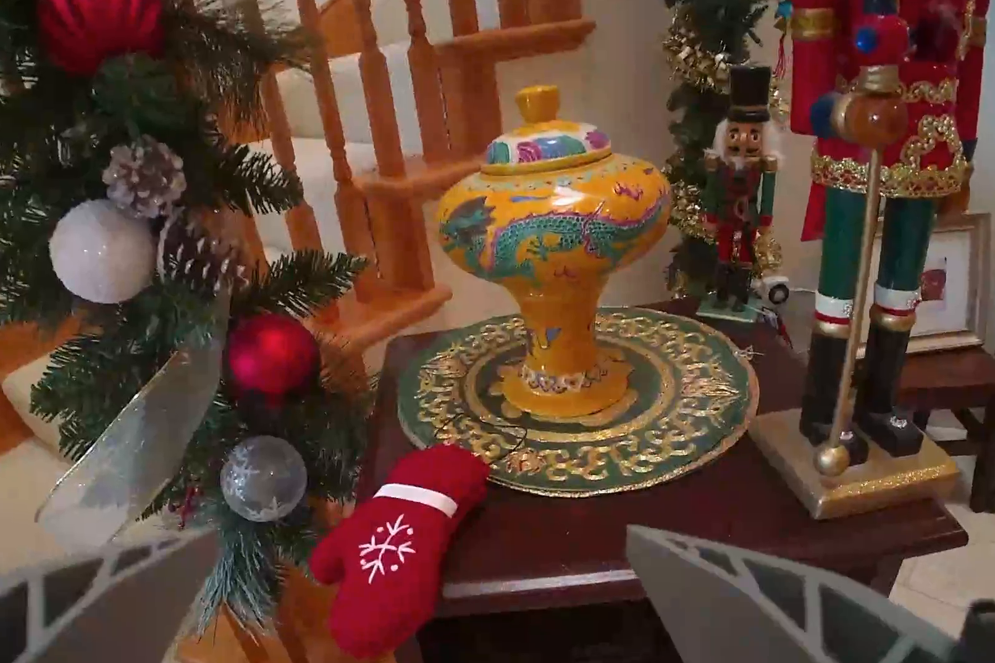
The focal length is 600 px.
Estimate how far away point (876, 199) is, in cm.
21.9
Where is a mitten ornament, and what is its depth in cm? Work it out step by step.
Position in the image: (396, 549)
Opposite edges: (328, 626), (488, 466)
Size in pixels = sqrt((488 - 328)^2 + (626 - 466)^2) = 226 px
Actual size ≈ 12.2 cm
Distance from the camera = focal length * actual size / size in pixels = 600 * 12.2 / 226 = 32.4 cm
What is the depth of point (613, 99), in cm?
100.4
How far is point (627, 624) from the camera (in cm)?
39.9
